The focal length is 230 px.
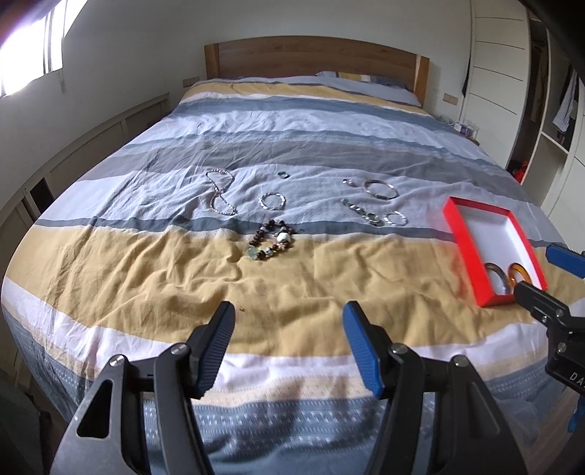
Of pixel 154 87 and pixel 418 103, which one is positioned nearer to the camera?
pixel 418 103

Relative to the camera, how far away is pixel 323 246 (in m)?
0.293

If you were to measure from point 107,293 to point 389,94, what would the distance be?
177.3cm

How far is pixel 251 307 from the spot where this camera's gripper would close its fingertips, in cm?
10.2

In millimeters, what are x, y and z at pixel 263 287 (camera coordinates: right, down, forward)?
(-29, 44, 242)

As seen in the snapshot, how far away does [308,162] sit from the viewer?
0.460 meters

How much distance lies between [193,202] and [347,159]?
1.136ft

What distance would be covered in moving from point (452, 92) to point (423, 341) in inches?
91.10

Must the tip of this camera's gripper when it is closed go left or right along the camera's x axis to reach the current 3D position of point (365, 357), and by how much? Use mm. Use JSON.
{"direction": "right", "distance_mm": 30}

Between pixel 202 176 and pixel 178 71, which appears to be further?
pixel 178 71

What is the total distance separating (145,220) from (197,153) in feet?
0.871

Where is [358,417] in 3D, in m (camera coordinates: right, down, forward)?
(0.056, 0.139, 0.138)

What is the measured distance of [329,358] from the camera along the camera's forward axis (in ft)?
0.621

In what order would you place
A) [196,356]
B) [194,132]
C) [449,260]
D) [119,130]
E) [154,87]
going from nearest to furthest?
[196,356], [449,260], [194,132], [119,130], [154,87]

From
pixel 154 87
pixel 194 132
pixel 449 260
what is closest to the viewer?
pixel 449 260

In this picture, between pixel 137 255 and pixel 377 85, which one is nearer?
pixel 137 255

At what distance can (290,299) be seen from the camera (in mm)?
228

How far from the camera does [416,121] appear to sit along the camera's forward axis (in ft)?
2.936

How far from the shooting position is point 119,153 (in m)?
0.585

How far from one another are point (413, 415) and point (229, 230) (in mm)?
301

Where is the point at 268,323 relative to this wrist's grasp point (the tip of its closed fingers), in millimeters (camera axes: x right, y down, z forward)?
(-21, 42, 84)

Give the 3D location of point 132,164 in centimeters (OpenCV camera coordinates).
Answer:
(-44.9, -23.5, 49.8)

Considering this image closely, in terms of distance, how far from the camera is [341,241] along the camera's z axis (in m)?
0.298

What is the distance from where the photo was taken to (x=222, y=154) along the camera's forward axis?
0.497 meters

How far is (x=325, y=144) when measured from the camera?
0.541 metres

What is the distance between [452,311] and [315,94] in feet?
4.420

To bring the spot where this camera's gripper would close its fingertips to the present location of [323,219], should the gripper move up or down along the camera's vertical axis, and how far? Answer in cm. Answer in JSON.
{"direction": "up", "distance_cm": 7.4}
